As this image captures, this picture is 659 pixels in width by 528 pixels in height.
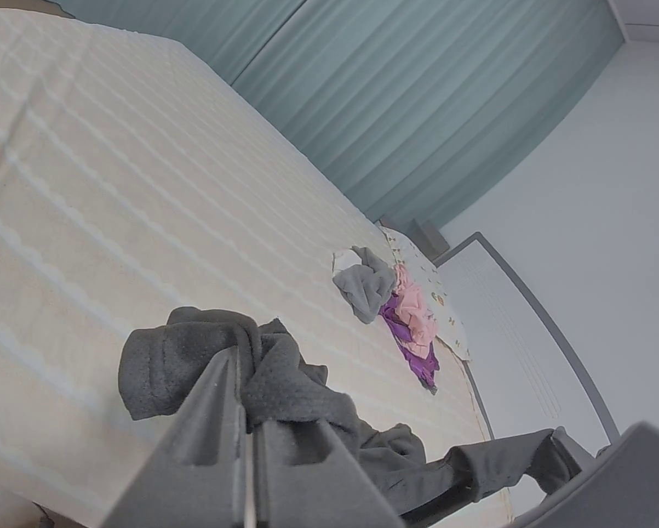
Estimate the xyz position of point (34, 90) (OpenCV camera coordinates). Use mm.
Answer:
(-420, -243, 215)

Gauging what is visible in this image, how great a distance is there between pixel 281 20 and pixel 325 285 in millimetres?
1471

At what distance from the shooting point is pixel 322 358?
48.9 cm

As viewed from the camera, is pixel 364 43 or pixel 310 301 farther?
pixel 364 43

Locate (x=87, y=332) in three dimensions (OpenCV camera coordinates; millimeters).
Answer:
(-209, 73, 195)

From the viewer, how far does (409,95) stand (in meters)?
1.515

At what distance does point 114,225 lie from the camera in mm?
270

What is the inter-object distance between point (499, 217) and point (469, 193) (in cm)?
30.0

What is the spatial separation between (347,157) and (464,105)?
2.676 feet

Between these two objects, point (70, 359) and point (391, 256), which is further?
point (391, 256)

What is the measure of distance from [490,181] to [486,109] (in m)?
0.500

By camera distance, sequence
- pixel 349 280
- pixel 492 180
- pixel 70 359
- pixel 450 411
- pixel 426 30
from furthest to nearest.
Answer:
pixel 492 180, pixel 426 30, pixel 450 411, pixel 349 280, pixel 70 359

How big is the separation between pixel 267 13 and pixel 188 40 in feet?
1.616

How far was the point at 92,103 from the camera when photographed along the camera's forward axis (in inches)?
12.46

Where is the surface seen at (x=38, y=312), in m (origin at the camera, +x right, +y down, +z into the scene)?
(-0.237, 0.056, 0.160)

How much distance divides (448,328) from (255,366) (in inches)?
51.21

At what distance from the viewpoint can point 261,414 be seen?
72 mm

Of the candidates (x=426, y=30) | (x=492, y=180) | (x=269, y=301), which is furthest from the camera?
(x=492, y=180)

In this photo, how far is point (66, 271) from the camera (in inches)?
7.77

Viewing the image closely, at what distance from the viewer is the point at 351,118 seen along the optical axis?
5.155ft

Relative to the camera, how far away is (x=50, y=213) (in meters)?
0.201

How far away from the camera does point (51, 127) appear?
0.753 ft

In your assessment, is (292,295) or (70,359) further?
(292,295)
